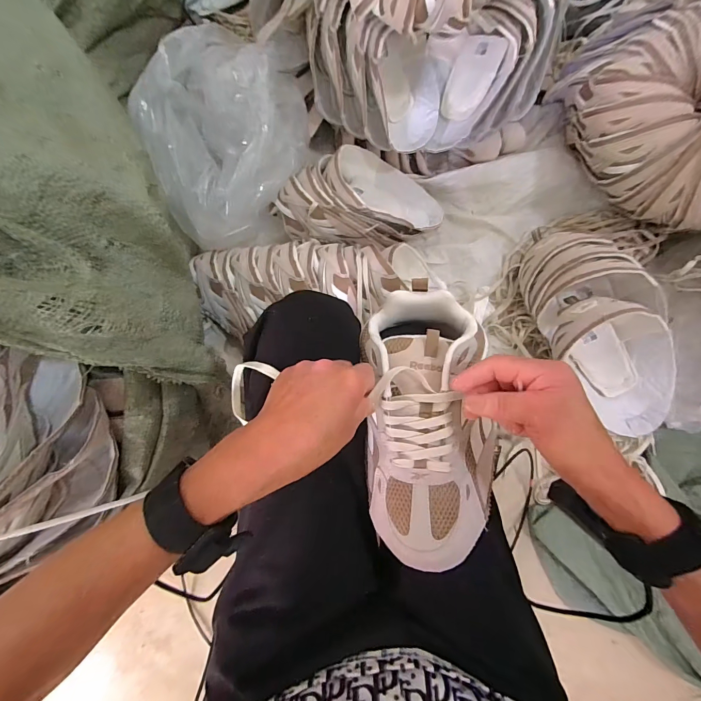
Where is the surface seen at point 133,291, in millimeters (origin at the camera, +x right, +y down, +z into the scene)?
(-276, -75, 443)

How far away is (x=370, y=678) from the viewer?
27.6 centimetres

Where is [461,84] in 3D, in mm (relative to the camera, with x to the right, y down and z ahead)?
(202, -486, 635)

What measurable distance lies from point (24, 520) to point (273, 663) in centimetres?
31.1

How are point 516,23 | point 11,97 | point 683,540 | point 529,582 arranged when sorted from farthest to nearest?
point 529,582 > point 516,23 > point 11,97 > point 683,540

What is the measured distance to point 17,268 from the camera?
1.146ft

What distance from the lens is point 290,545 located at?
13.06 inches

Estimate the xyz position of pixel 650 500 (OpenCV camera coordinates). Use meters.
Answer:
(0.182, 0.091, 0.210)

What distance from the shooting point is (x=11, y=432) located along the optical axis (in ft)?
1.18

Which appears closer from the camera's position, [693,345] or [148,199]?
[148,199]

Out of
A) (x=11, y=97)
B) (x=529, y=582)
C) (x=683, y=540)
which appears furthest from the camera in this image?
(x=529, y=582)

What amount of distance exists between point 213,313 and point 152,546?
0.50m

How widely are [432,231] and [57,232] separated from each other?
62.7cm

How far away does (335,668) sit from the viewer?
284 millimetres

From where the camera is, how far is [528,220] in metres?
0.72

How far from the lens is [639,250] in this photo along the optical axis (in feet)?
2.10

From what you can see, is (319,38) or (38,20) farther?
(319,38)

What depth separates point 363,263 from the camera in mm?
589

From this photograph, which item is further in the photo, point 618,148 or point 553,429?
point 618,148

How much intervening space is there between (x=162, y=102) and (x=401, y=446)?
2.007 feet

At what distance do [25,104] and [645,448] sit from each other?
38.87 inches

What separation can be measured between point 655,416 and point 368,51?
29.98 inches

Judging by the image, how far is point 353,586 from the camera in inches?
13.27
